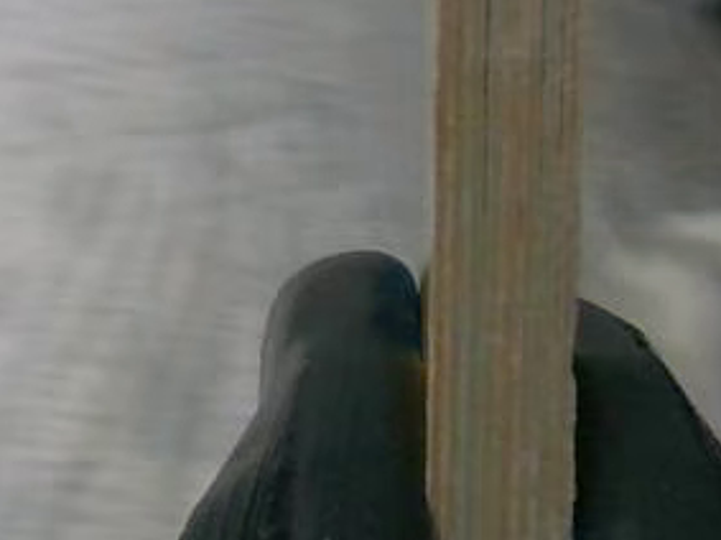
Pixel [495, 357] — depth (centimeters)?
I'd estimate 6.4 centimeters.
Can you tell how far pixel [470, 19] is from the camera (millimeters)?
Roughly 67 millimeters from the viewpoint.
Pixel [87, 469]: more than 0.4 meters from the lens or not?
yes
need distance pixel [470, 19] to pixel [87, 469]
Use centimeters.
About 49.9 centimeters apart.
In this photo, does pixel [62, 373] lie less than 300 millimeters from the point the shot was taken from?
no
